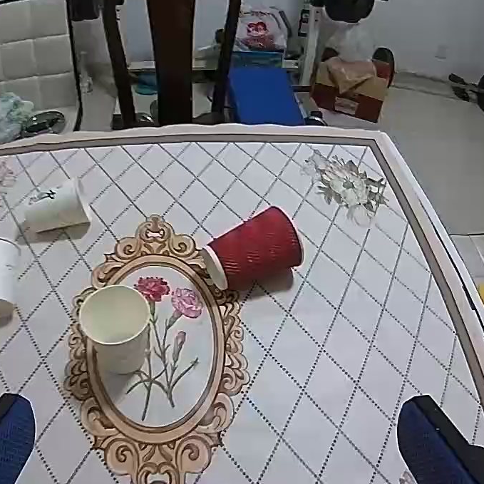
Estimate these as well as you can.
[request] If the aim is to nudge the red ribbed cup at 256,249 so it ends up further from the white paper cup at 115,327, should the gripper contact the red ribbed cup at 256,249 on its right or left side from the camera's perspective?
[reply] Left.
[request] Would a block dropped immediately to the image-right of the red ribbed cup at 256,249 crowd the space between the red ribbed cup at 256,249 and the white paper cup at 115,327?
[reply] No.
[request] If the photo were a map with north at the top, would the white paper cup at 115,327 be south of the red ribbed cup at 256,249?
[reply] Yes.
